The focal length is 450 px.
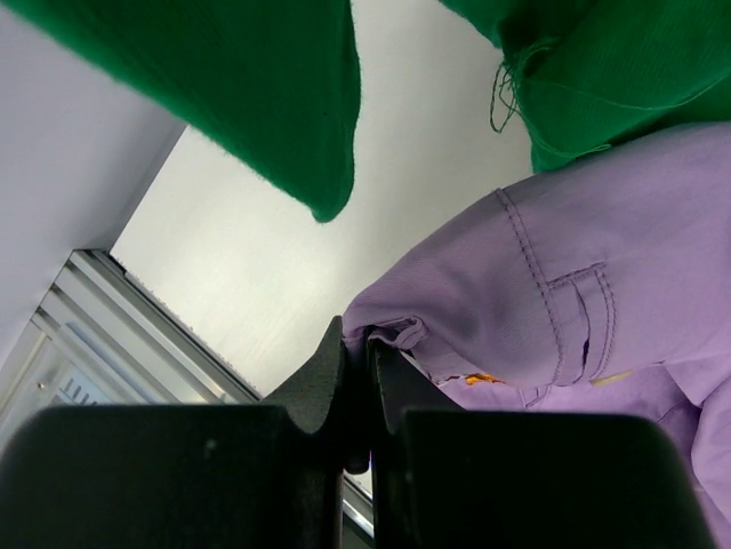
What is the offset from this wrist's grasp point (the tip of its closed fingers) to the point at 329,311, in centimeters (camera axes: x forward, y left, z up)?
(20.9, 2.6, -0.9)

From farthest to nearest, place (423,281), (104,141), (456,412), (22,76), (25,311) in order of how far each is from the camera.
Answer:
1. (25,311)
2. (104,141)
3. (22,76)
4. (423,281)
5. (456,412)

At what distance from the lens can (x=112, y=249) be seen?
1.309 feet

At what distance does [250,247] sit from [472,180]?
18.3cm

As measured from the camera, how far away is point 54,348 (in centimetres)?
42.5

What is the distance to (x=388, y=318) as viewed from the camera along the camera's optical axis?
133mm

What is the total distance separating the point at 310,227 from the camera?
354 millimetres

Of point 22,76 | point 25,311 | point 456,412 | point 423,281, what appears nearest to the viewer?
point 456,412

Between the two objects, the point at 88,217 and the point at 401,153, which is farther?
the point at 88,217

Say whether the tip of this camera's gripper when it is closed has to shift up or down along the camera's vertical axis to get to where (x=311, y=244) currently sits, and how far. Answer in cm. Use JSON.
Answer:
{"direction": "up", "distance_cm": 4.4}

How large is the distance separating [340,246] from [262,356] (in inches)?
4.56

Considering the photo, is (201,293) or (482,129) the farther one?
(201,293)

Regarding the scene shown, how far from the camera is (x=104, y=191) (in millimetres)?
391

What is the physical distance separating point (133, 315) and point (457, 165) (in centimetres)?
31.1

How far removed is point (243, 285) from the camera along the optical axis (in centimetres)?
37.4

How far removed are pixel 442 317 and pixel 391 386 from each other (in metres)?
0.053

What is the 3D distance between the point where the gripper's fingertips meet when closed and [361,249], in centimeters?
20.0

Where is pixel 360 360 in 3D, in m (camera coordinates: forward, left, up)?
(0.119, 0.002, -0.022)

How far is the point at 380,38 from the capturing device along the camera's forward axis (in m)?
0.327

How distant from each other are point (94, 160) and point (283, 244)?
0.170 m

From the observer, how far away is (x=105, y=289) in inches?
16.07

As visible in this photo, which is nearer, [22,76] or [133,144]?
[22,76]

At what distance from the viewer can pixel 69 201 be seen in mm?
370

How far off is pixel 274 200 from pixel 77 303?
8.76 inches

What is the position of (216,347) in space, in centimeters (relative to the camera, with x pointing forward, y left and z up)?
(38.6, 13.0, -6.0)

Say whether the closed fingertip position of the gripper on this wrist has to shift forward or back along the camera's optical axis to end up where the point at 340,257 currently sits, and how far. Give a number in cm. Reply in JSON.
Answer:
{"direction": "forward", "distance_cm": 20.1}

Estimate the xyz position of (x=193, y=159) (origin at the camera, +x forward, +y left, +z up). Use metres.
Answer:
(0.373, 0.144, 0.098)
